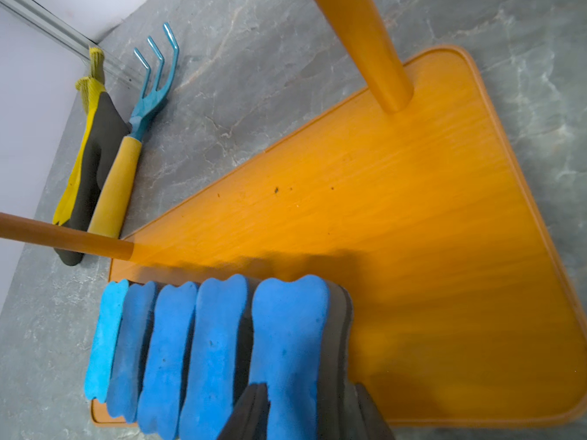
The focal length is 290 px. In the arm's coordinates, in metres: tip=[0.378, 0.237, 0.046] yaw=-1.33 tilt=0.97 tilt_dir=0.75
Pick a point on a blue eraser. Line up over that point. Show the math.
Blue eraser: pixel (168, 353)
Spot straight below the gripper: (304, 403)
Error right in the picture ≈ -0.083 m
Error up in the picture ≈ 0.012 m
Picture right, in the arm's axes = (cos(yaw), sin(yaw)) = (cos(-1.33), sin(-1.33)) = (0.238, -0.971)
Picture up, in the arm's axes = (-sin(yaw), cos(yaw)) = (0.971, 0.238)
Move = error right * picture right + error up * picture up = -0.083 * (0.238, -0.971) + 0.012 * (0.971, 0.238) = (-0.008, 0.083) m
New position = tip + move = (0.378, 0.237) + (-0.008, 0.083) = (0.370, 0.320) m
Distance to move = sqrt((-0.008)^2 + 0.083^2) = 0.083 m
Lined up already (within 0.02 m)? 0.083 >= 0.02, so no
